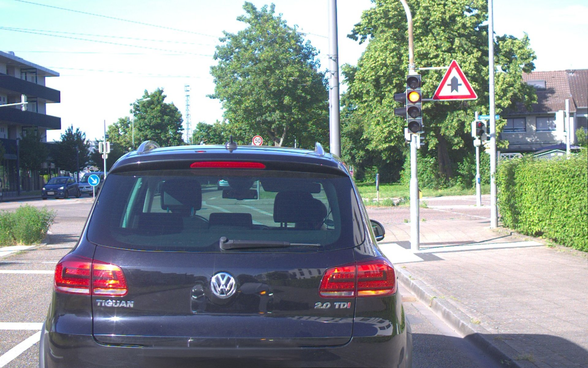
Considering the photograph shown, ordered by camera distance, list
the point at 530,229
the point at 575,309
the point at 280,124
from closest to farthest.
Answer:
the point at 575,309
the point at 530,229
the point at 280,124

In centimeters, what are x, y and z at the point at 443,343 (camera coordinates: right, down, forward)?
(139, 149, 964)

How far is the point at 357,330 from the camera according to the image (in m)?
4.75

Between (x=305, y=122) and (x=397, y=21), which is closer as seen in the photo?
(x=397, y=21)

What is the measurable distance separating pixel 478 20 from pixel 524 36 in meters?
3.96

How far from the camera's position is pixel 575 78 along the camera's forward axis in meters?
75.7

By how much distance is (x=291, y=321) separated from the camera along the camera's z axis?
15.4 feet

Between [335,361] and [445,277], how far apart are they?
9875 millimetres

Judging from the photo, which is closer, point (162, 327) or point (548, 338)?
point (162, 327)

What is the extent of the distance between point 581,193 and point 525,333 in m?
8.53

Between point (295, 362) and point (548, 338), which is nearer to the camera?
point (295, 362)

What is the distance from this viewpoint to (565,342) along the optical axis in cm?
883

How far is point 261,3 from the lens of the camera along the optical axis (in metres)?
67.7

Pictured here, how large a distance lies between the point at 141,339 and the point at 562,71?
75403 millimetres

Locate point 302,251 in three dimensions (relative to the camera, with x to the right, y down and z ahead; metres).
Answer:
(0.05, 0.32, 4.73)

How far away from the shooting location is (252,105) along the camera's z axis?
67032 mm

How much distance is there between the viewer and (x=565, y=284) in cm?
1297

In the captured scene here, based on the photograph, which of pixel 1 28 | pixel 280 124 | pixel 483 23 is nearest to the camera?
pixel 1 28

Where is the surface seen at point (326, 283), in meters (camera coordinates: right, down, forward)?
(0.15, 0.46, 4.70)

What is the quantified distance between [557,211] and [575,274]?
5164 mm

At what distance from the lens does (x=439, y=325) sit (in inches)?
428

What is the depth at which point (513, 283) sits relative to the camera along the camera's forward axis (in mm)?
13262

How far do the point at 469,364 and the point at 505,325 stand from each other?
1.34 metres
